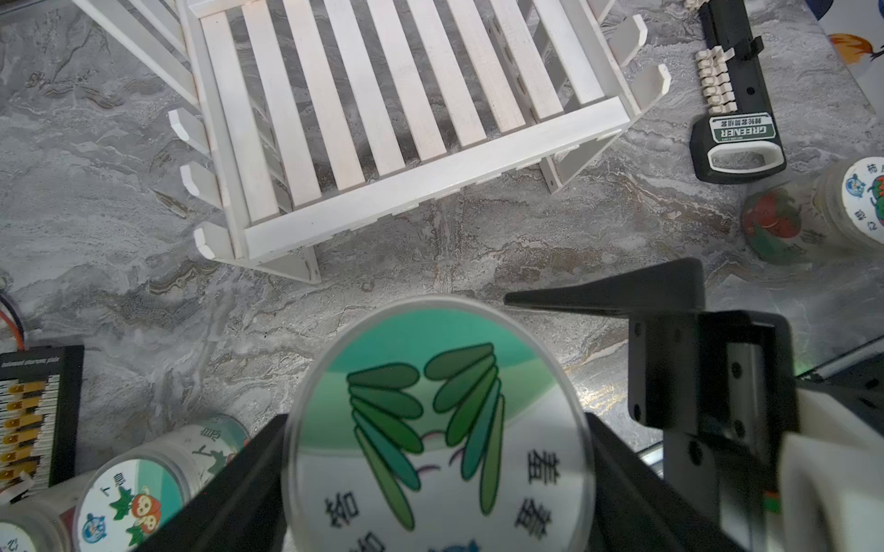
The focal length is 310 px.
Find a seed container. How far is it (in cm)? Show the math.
Location: (438, 445)
Edge pixels: (287, 423), (587, 423)
Size in the image = 587 - 287 = 300 px
Physical size ≈ 8.2 cm
Depth = focal length * physical size / size in the image = 310 * 8.2 / 300 = 8.5 cm
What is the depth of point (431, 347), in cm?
8.8
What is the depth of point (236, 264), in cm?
19.9
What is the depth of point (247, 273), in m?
0.338
